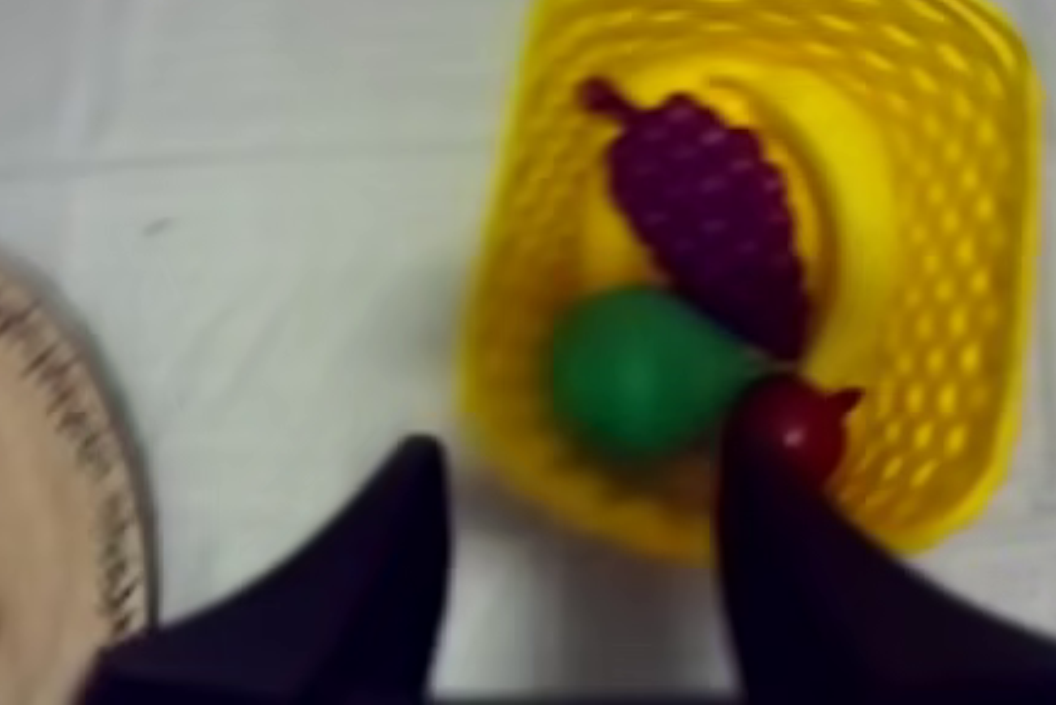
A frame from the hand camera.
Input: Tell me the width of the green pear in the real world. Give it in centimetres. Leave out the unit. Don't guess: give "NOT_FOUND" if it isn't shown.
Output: 6.4
